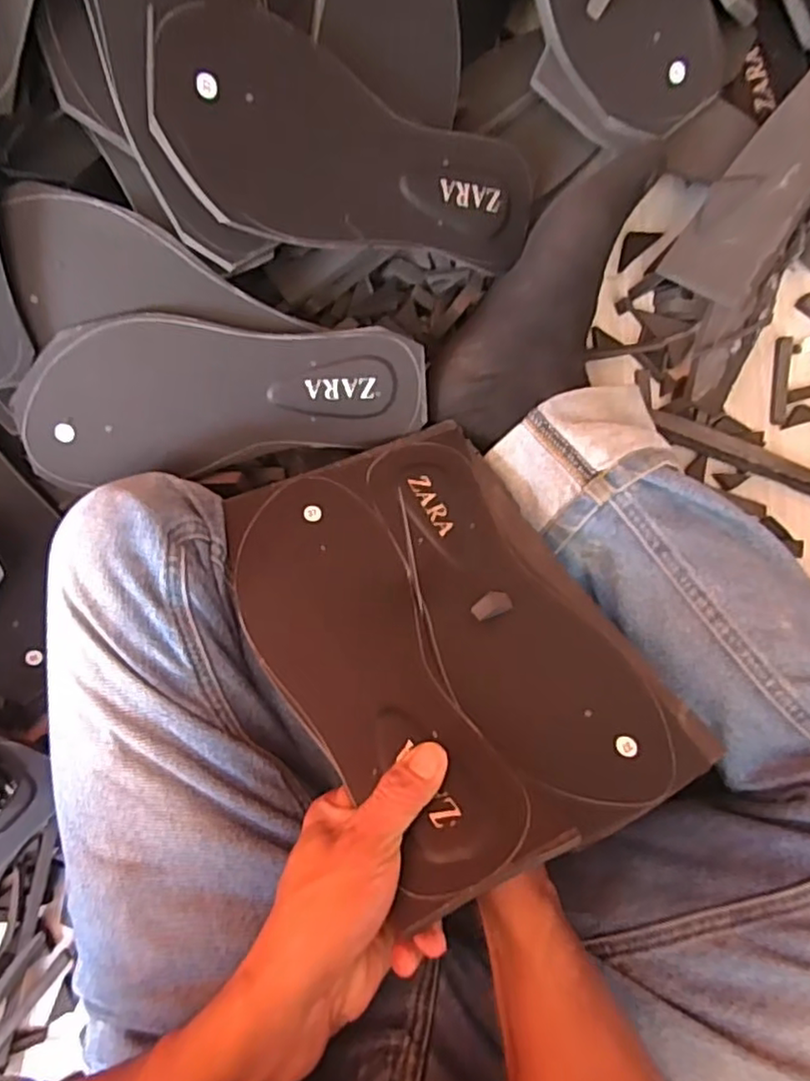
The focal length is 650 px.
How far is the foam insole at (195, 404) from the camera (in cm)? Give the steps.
Opposite edges: (13, 417), (424, 359)
Actual span ≈ 26.2 cm
Span in pixels = sqrt((424 - 13)^2 + (417 - 359)^2) = 415 px
Depth = focal length * actual span / span in pixels = 650 * 26.2 / 415 = 41.0 cm
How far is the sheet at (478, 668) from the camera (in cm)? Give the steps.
Opposite edges: (361, 453), (563, 854)
Actual span ≈ 24.4 cm
Span in pixels = sqrt((563 - 361)^2 + (854 - 453)^2) = 449 px
Depth = focal length * actual span / span in pixels = 650 * 24.4 / 449 = 35.3 cm
